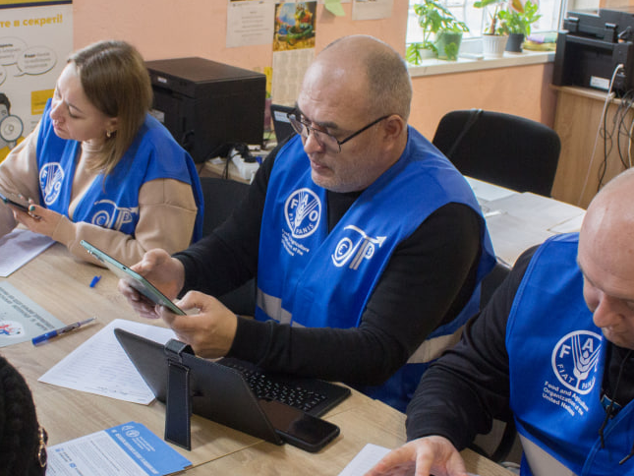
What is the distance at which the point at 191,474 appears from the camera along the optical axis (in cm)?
158

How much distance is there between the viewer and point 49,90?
11.6ft

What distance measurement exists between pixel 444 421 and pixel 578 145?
4.17m

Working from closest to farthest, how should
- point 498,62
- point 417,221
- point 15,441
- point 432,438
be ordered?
point 15,441 → point 432,438 → point 417,221 → point 498,62

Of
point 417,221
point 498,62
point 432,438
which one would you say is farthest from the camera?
point 498,62

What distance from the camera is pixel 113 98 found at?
2560 mm

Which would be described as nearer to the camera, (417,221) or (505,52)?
(417,221)

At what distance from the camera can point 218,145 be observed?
11.6ft

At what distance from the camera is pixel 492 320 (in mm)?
1926

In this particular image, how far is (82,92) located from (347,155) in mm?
838

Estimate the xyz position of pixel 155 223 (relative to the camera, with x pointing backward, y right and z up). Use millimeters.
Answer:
(-2568, -449, 40)

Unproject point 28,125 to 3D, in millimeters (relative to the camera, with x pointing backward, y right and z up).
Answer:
(-3501, -1104, 432)

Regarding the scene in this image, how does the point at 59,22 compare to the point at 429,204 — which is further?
the point at 59,22

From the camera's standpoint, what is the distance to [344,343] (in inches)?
77.1

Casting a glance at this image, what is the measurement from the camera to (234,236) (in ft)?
8.12

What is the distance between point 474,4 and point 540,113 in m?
0.82

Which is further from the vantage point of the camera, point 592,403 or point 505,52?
point 505,52

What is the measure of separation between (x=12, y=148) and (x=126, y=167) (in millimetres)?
1107

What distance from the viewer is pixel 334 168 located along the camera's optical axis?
7.19 ft

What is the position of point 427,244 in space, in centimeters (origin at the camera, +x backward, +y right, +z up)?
(-207, 24, -1)

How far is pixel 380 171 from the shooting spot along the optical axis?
7.20ft

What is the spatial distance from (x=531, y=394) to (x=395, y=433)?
11.0 inches

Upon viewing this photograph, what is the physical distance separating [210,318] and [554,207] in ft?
6.28
